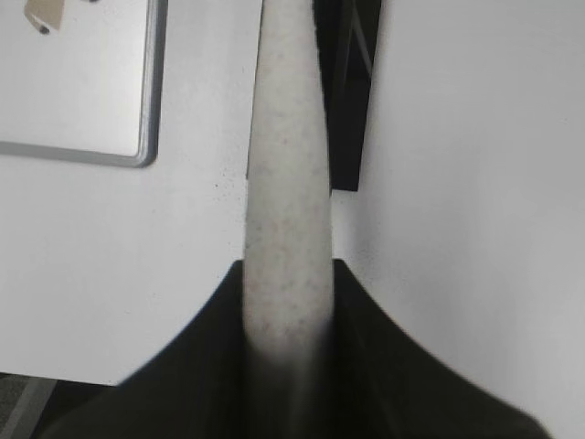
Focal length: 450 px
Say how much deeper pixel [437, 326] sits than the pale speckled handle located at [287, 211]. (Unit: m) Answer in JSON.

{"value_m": 0.241}

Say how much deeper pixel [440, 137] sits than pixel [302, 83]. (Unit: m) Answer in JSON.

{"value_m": 0.214}

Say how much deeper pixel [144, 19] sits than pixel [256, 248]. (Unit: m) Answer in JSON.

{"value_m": 0.205}

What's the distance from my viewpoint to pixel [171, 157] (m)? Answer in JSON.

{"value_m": 0.317}

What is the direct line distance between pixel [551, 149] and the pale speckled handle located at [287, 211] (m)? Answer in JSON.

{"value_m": 0.290}

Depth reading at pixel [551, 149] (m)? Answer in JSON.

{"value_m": 0.315}

